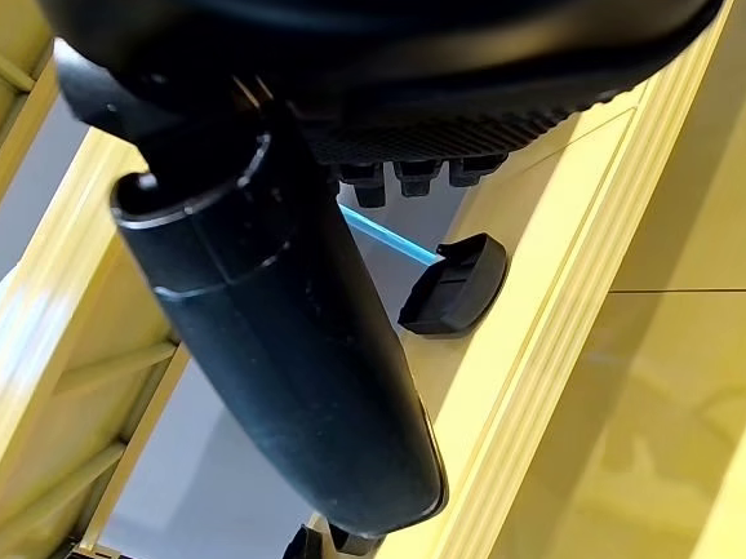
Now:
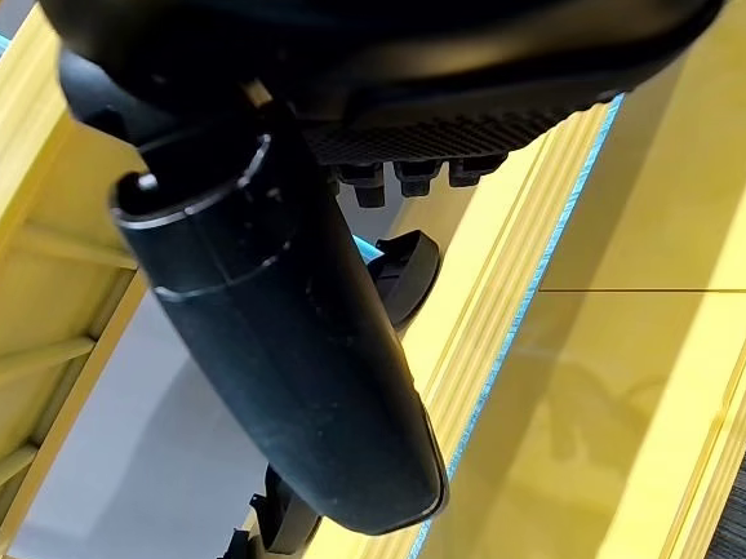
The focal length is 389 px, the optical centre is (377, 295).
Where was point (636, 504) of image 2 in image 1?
[727, 524]
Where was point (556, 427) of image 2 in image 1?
[632, 439]
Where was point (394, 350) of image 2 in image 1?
on the gripper
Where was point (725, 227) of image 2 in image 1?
out of view
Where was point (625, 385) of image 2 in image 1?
[711, 395]
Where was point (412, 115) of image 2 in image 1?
on the gripper
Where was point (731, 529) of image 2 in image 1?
out of view
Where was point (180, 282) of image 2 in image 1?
on the gripper
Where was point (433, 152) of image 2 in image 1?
on the gripper
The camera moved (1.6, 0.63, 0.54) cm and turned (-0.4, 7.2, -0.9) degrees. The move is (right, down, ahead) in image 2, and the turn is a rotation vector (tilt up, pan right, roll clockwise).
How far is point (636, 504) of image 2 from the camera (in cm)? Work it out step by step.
In image 1: (727, 524)
Lens distortion: small
With the camera's turn undone = (727, 524) rotated by (0.4, -7.2, 0.9) degrees = (643, 504)
Disparity in x = 643 − 636 = 7 px, too small to triangulate
Depth ≈ 47.9 cm
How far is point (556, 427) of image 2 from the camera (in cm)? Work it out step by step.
In image 1: (632, 439)
Lens distortion: small
With the camera's turn undone = (632, 439) rotated by (0.4, -7.2, 0.9) degrees = (565, 429)
Disparity in x = 565 − 556 = 9 px, too small to triangulate
Depth ≈ 62.8 cm
